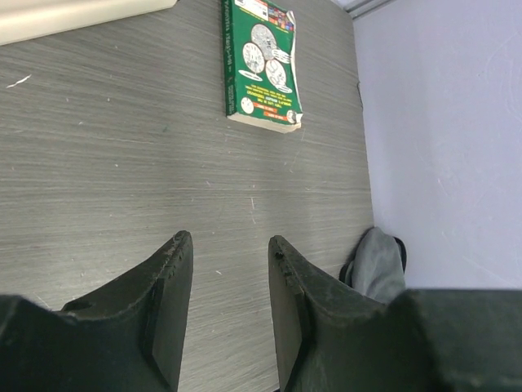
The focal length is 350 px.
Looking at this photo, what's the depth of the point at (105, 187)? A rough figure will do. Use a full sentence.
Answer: The camera's distance to the point at (105, 187) comes out to 14in.
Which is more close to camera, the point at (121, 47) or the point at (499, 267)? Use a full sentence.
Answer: From the camera's viewpoint, the closer of the point at (121, 47) and the point at (499, 267) is the point at (121, 47).
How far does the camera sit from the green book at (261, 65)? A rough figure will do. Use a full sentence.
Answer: The green book at (261, 65) appears at a camera distance of 20in.
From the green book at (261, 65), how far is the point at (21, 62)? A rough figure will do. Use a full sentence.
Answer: Measured in 3D, the distance from the green book at (261, 65) to the point at (21, 62) is 12in.
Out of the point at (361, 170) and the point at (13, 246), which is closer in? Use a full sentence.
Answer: Of the point at (361, 170) and the point at (13, 246), the shallower in depth is the point at (13, 246).
